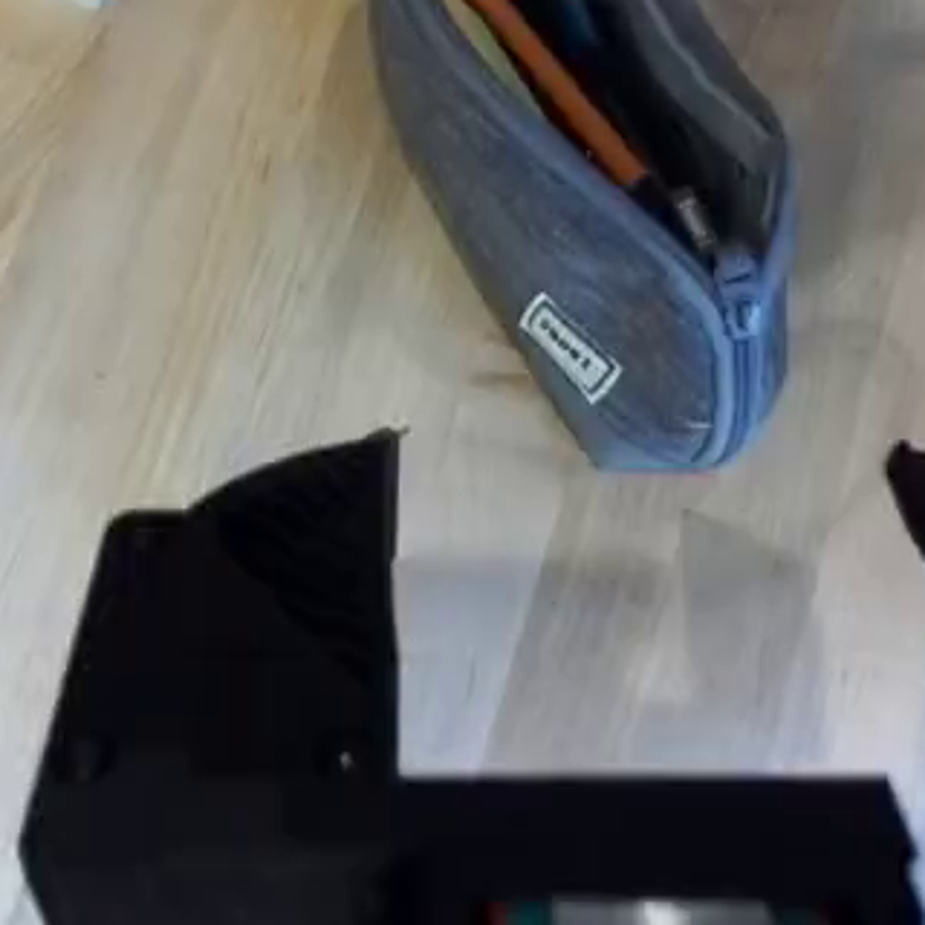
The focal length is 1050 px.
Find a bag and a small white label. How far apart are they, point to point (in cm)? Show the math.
Bag: pixel (640, 319), depth ≈ 31.7 cm
Small white label: pixel (591, 365), depth ≈ 34.4 cm
Gap in the image plane ≈ 1.6 cm
Depth gap = 34.4 - 31.7 = 2.7 cm
Distance = √(gap in the image plane² + depth gap²) = √(1.6² + 2.7²) = 3.1 cm
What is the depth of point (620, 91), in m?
0.366
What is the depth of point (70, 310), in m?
0.401
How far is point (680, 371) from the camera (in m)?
0.319
